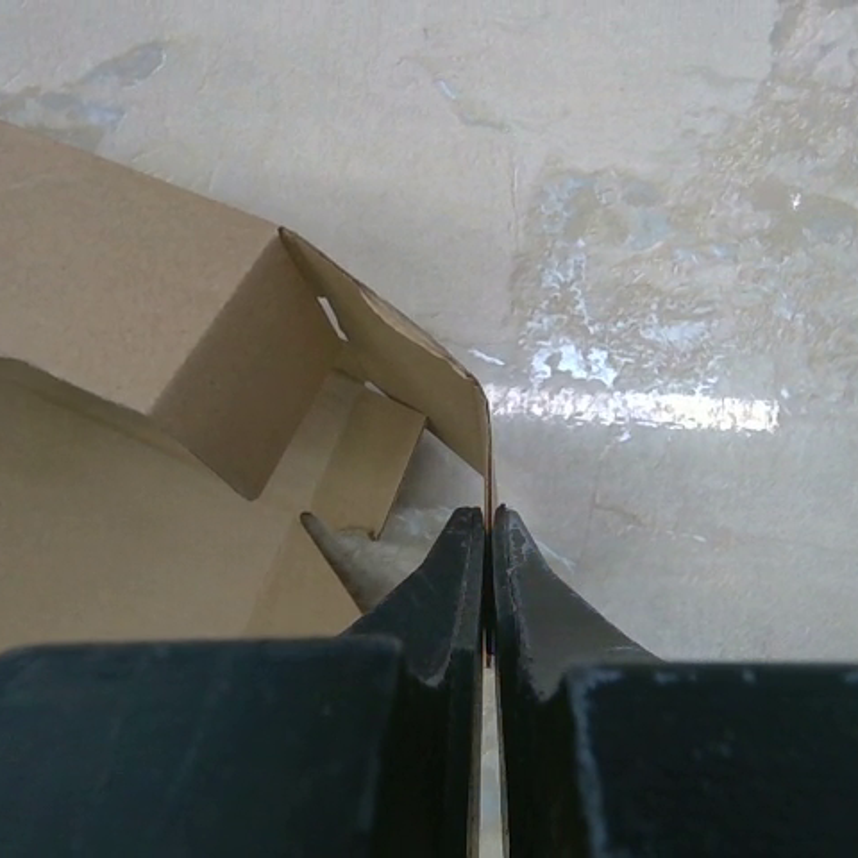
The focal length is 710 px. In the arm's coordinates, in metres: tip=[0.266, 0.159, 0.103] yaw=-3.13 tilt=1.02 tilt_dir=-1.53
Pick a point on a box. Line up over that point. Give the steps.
Box: at (149, 376)
Where the gripper would land: (504, 529)
Gap right in the image ≈ -0.062 m
Gap up in the image ≈ 0.027 m
Image right, in the arm's axes = (cos(yaw), sin(yaw)) = (cos(-3.13), sin(-3.13)) = (-1.000, -0.012)
Image up, in the arm's axes = (-sin(yaw), cos(yaw)) = (0.012, -1.000)
Move = gap right × image right + gap up × image up = -0.062 × (-1.000, -0.012) + 0.027 × (0.012, -1.000) = (0.062, -0.026) m
Target = tip + move = (0.266, 0.159) + (0.062, -0.026) = (0.328, 0.133) m
Length of the move = √(0.062² + (-0.026)²) = 0.067 m
Lined up before moving (within 0.02 m)? 0.067 ≥ 0.02, so no
